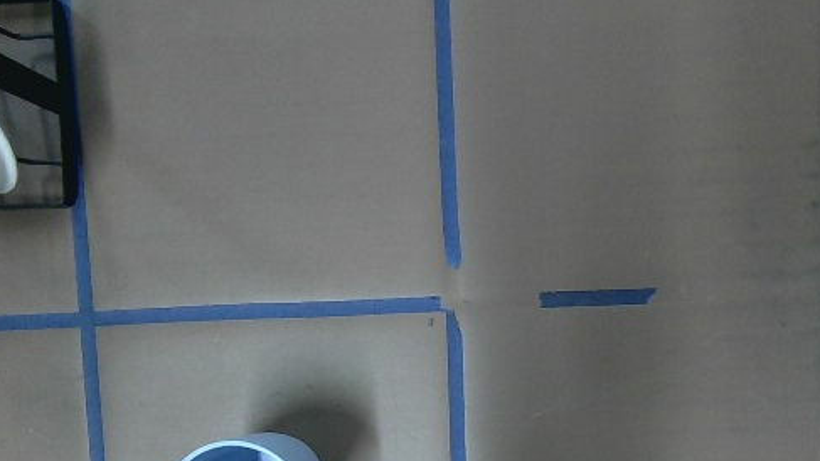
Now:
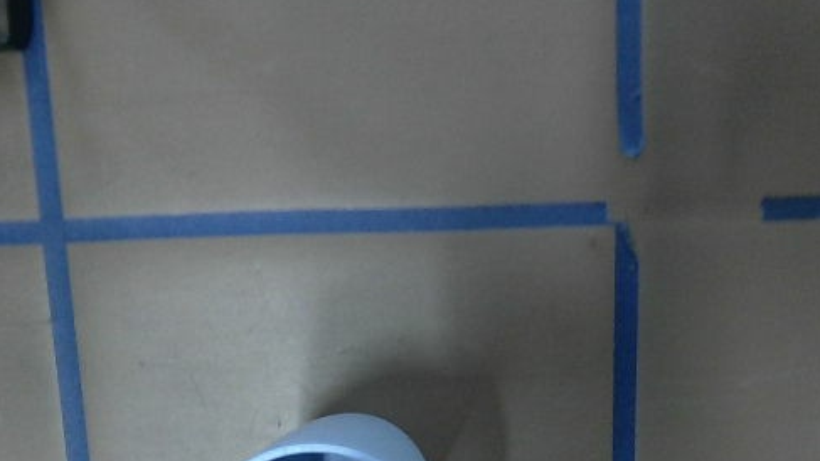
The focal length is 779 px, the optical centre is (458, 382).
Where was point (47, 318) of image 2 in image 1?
[81, 374]
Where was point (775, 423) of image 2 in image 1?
[558, 439]
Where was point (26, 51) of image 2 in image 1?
[73, 207]
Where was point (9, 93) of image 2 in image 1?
[61, 233]
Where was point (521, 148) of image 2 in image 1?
[383, 264]
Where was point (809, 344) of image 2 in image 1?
[576, 387]
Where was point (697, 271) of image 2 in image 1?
[500, 340]
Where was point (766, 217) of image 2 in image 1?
[543, 305]
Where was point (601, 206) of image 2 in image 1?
[437, 298]
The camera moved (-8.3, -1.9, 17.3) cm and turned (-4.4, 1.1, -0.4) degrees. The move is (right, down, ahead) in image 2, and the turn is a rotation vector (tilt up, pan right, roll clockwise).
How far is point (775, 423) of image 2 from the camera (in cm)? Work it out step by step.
Same point in image 1: (558, 439)
Lens distortion: small
Corrected for the turn = (558, 439) rotated by (4.4, -1.1, 0.4) degrees = (542, 380)
Shift in x = 542 − 775 = -233 px
Pixels from centre = 542 − 458 = 84 px
Depth = (focal length × move right − pixels from centre × move ahead) ÷ shift = (779 × (-8.3) − 84 × 17.3) ÷ (-233) = (-6465.7 − 1453.2) ÷ (-233) = -7918.9 ÷ (-233) = 34.0 cm
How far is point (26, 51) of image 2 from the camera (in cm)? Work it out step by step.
Same point in image 1: (73, 207)
Lens distortion: small
Corrected for the turn = (73, 207) rotated by (4.4, -1.1, 0.4) degrees = (47, 138)
Shift in y = 138 − 51 = 87 px
Pixels from centre = 138 − 382 = -244 px
Depth = (focal length × move down − pixels from centre × move ahead) ÷ shift = (779 × (-1.9) − (-244) × 17.3) ÷ 87 = (-1480.1 − (-4221.2)) ÷ 87 = 2741.1 ÷ 87 = 31.5 cm
